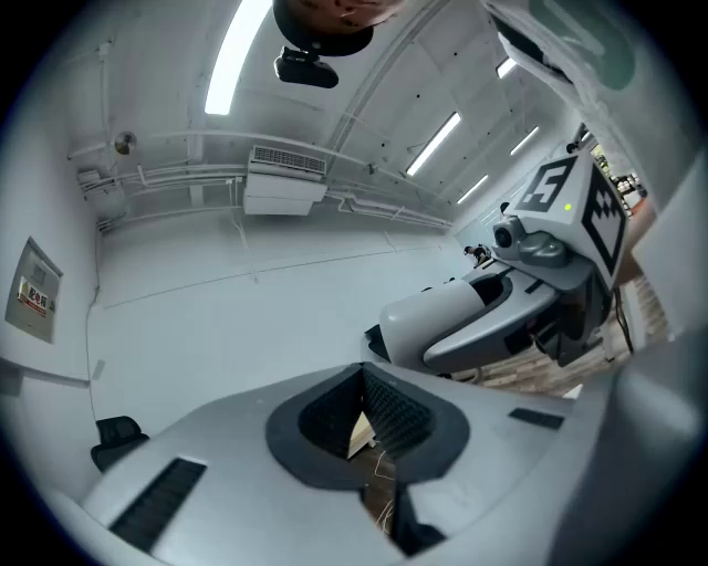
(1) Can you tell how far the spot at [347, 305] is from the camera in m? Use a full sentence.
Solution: From where the picture was taken, the spot at [347, 305] is about 2.02 m away.
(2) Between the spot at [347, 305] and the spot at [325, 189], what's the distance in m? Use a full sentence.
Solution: The actual distance between the spot at [347, 305] and the spot at [325, 189] is close to 1.50 m.
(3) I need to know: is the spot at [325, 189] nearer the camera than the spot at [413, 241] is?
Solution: yes
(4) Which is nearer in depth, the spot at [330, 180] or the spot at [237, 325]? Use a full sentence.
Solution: Of the spot at [330, 180] and the spot at [237, 325], the camera is closer to the spot at [237, 325].
